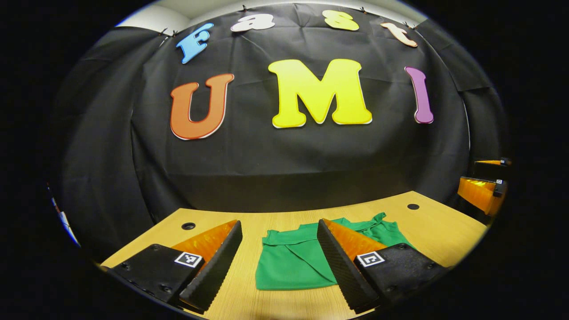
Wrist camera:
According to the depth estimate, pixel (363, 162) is 434 mm from the camera.
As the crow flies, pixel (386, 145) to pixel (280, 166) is 399 mm.
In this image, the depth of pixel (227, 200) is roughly 463 mm.
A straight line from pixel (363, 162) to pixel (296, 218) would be 311 mm long.
